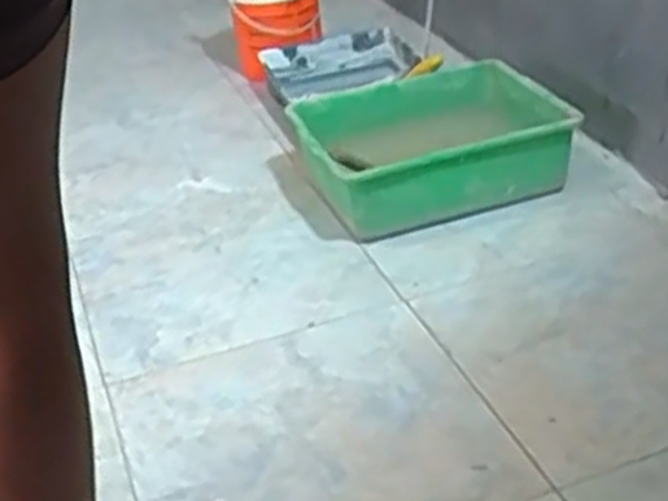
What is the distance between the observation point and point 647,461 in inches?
39.19

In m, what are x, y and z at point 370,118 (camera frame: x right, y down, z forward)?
(0.059, -0.213, 1.642)

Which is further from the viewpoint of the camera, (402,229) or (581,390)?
(402,229)

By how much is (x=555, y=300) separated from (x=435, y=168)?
37.0 centimetres

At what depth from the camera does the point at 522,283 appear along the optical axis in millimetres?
1308

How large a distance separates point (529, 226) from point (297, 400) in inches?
17.46

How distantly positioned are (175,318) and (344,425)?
346 mm

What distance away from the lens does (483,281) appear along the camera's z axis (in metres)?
1.349

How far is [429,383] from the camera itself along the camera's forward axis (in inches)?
45.85

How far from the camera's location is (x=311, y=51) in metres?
2.047

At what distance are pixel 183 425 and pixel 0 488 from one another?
2.356ft

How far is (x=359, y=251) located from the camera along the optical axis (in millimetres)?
1450

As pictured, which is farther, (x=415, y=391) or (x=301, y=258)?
(x=301, y=258)

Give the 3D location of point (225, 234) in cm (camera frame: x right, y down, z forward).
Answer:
(-16.2, -2.4, 151.6)

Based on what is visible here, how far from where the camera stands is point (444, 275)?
1409mm

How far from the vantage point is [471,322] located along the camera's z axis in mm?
1268

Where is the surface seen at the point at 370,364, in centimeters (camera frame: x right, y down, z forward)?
(4.4, 13.8, 122.6)

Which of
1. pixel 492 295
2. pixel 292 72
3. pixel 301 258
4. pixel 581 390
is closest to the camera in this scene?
pixel 581 390

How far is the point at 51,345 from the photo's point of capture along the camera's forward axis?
0.415 m

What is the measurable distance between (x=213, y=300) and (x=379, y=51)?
2.892 ft

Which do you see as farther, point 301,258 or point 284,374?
point 301,258

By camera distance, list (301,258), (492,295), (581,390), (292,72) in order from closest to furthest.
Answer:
(581,390) → (492,295) → (301,258) → (292,72)

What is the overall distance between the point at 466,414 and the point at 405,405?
0.074m
